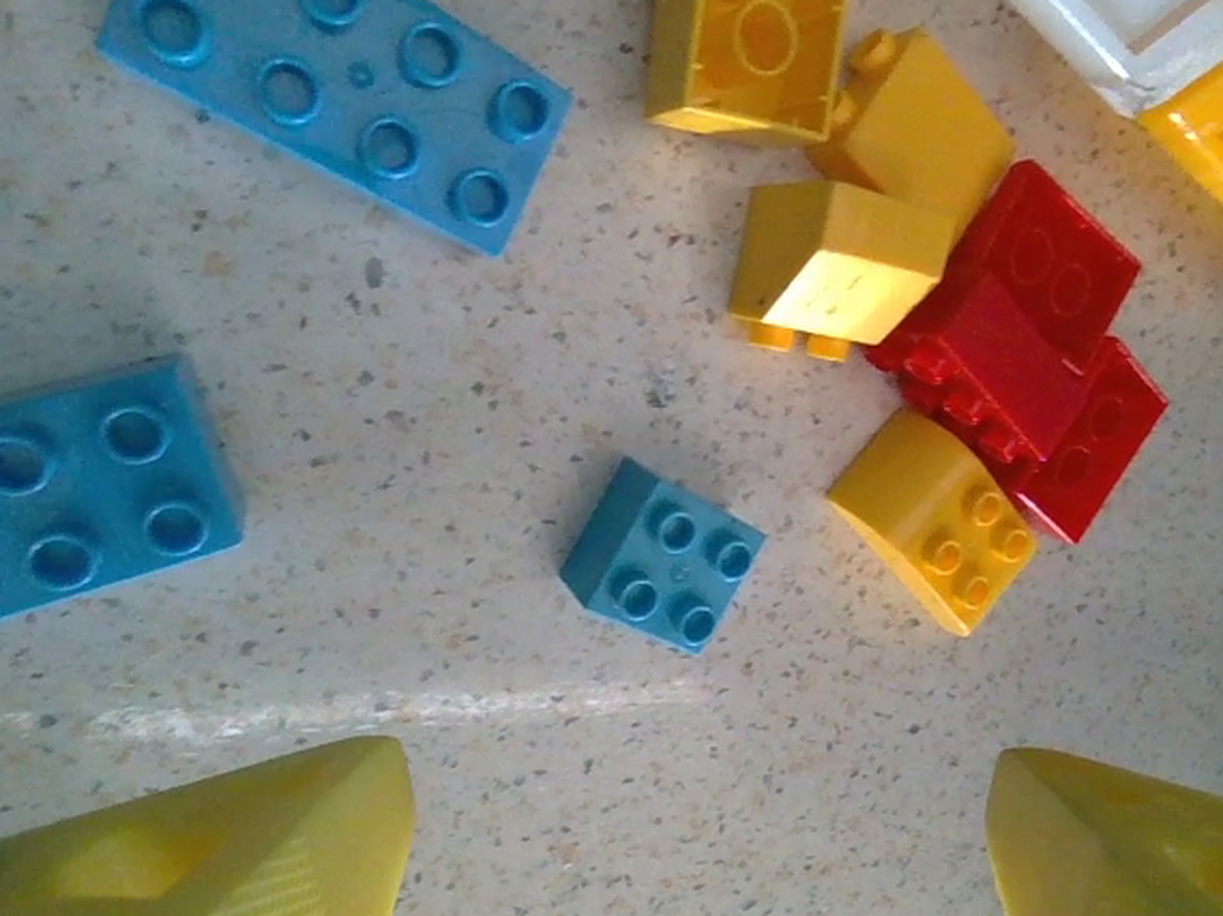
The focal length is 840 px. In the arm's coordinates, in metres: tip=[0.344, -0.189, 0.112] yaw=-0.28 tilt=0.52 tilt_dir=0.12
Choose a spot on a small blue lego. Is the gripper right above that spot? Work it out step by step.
Small blue lego: pixel (659, 558)
Where the gripper would land: (485, 530)
Error right in the image ≈ 0.032 m
Error up in the image ≈ -0.005 m
Image right, in the arm's axes = (cos(yaw), sin(yaw)) = (cos(-0.28), sin(-0.28)) = (0.961, -0.276)
Image up, in the arm's axes = (-sin(yaw), cos(yaw)) = (0.276, 0.961)
Move = error right * image right + error up * image up = 0.032 * (0.961, -0.276) + (-0.005) * (0.276, 0.961) = (0.029, -0.014) m
New position = tip + move = (0.344, -0.189) + (0.029, -0.014) = (0.373, -0.203) m
Length of the move = sqrt(0.029^2 + (-0.014)^2) = 0.032 m
Lined up (within 0.02 m)? 0.032 >= 0.02, so no
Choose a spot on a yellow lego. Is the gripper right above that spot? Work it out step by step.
Yellow lego: pixel (917, 494)
Where the gripper would land: (485, 530)
Error right in the image ≈ 0.102 m
Error up in the image ≈ -0.001 m
Image right, in the arm's axes = (cos(yaw), sin(yaw)) = (cos(-0.28), sin(-0.28)) = (0.961, -0.276)
Image up, in the arm's axes = (-sin(yaw), cos(yaw)) = (0.276, 0.961)
Move = error right * image right + error up * image up = 0.102 * (0.961, -0.276) + (-0.001) * (0.276, 0.961) = (0.098, -0.029) m
New position = tip + move = (0.344, -0.189) + (0.098, -0.029) = (0.442, -0.218) m
Length of the move = sqrt(0.098^2 + (-0.029)^2) = 0.102 m
Lined up (within 0.02 m)? 0.102 >= 0.02, so no
